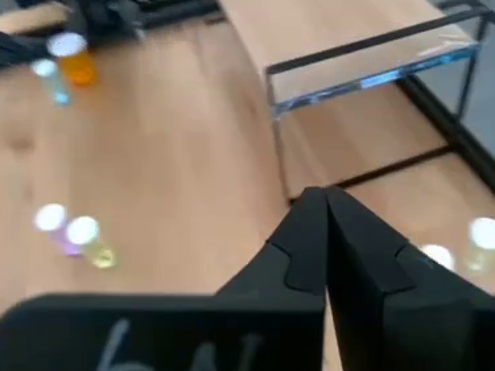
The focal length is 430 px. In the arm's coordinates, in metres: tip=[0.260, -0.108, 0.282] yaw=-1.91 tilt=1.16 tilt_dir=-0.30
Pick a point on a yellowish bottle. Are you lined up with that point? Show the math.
Yellowish bottle: pixel (85, 230)
Spot straight below the gripper: below the image
Offset right in the image ≈ -0.210 m
Offset up in the image ≈ 0.155 m
Image right, in the arm's axes = (cos(yaw), sin(yaw)) = (cos(-1.91), sin(-1.91)) = (-0.333, -0.943)
Image up, in the arm's axes = (-sin(yaw), cos(yaw)) = (0.943, -0.333)
Move = offset right × image right + offset up × image up = -0.210 × (-0.333, -0.943) + 0.155 × (0.943, -0.333) = (0.216, 0.146) m
Target = tip + move = (0.260, -0.108) + (0.216, 0.146) = (0.476, 0.038) m
Length of the move = √(0.216² + 0.146²) = 0.261 m
Lined up (within 0.02 m)? 0.261 ≥ 0.02, so no
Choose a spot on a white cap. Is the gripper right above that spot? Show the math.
White cap: pixel (489, 233)
Spot straight below the gripper: below the image
Offset right in the image ≈ 0.143 m
Offset up in the image ≈ 0.131 m
Image right, in the arm's axes = (cos(yaw), sin(yaw)) = (cos(-1.91), sin(-1.91)) = (-0.333, -0.943)
Image up, in the arm's axes = (-sin(yaw), cos(yaw)) = (0.943, -0.333)
Move = offset right × image right + offset up × image up = 0.143 × (-0.333, -0.943) + 0.131 × (0.943, -0.333) = (0.076, -0.178) m
Target = tip + move = (0.260, -0.108) + (0.076, -0.178) = (0.336, -0.286) m
Length of the move = √(0.076² + (-0.178)²) = 0.194 m
Lined up (within 0.02 m)? 0.194 ≥ 0.02, so no
